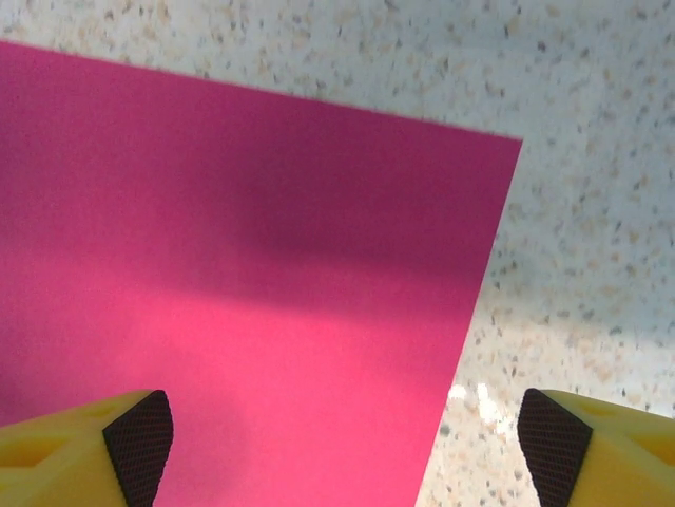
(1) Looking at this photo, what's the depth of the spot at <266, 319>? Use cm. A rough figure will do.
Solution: approx. 13 cm
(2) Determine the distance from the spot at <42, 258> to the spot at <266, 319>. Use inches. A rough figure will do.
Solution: approx. 3 in
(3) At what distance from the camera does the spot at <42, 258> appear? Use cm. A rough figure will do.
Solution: approx. 14 cm
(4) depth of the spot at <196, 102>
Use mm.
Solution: approx. 120 mm
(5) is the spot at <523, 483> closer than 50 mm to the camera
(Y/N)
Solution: N
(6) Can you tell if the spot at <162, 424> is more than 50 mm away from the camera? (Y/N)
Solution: Y
